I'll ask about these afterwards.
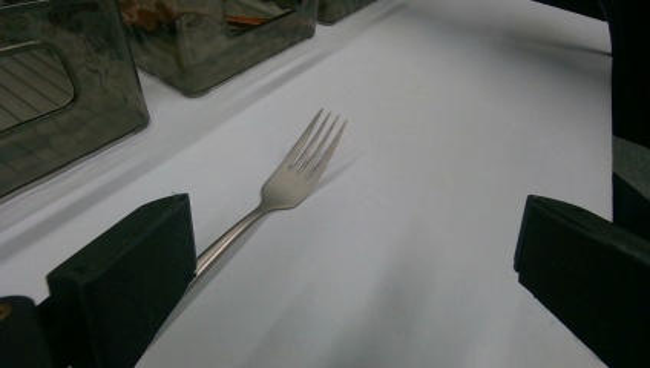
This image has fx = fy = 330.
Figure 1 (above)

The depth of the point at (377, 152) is 216 mm.
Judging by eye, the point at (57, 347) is 53 mm from the camera.
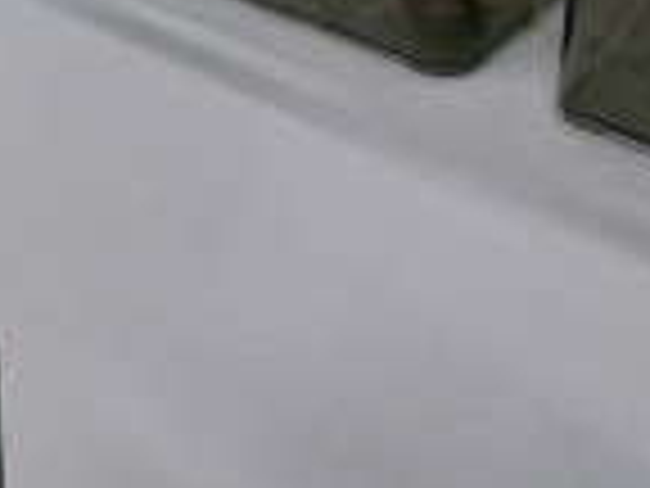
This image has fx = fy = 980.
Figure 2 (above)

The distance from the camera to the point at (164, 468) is 161 mm.
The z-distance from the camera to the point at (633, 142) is 219 mm.
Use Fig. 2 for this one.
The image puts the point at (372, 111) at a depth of 234 mm.
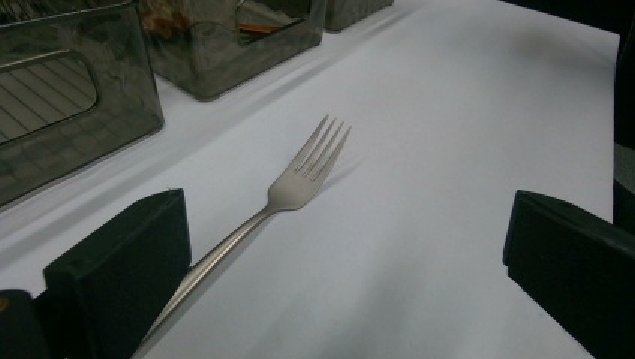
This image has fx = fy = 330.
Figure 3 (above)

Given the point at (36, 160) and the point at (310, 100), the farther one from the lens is the point at (310, 100).
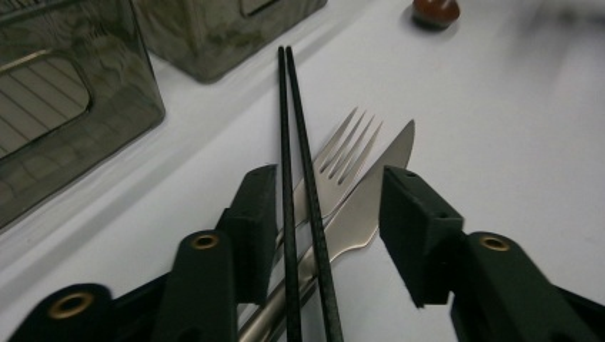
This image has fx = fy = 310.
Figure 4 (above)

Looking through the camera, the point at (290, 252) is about 139 mm away.
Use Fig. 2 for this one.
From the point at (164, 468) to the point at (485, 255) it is 75 mm.
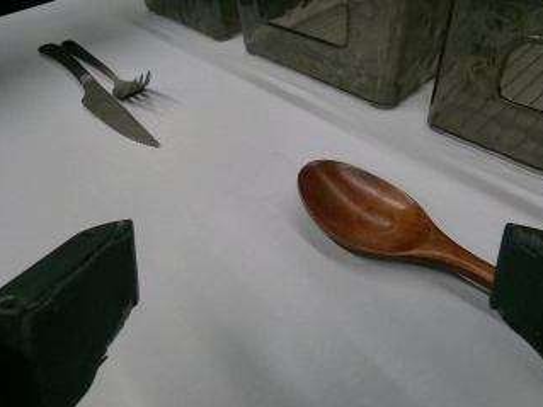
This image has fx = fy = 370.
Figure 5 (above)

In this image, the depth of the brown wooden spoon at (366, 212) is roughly 162 mm.
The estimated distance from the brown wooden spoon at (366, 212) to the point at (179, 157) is 121 mm.
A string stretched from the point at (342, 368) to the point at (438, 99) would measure 152 mm.
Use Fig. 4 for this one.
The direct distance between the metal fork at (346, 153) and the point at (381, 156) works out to 21 mm.
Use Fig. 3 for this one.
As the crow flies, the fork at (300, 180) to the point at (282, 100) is 85 mm.
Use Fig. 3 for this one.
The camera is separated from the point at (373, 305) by 146 mm.
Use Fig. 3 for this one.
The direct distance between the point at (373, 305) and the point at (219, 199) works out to 97 mm.
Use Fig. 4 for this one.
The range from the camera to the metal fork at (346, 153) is 181 mm.
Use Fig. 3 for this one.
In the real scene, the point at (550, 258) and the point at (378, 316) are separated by 87 mm, point to point.
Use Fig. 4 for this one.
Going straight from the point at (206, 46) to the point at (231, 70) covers 34 mm.
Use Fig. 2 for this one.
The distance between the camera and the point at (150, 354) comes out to 180 mm.
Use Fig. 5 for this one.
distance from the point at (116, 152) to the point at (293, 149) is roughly 115 mm
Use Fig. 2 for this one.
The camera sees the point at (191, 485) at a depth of 158 mm.
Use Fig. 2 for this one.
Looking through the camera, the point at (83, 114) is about 241 mm away.
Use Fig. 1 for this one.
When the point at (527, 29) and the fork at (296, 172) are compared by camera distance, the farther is the point at (527, 29).
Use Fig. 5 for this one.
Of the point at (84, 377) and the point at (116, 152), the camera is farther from the point at (116, 152).
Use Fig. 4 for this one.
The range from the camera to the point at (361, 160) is 179 mm.
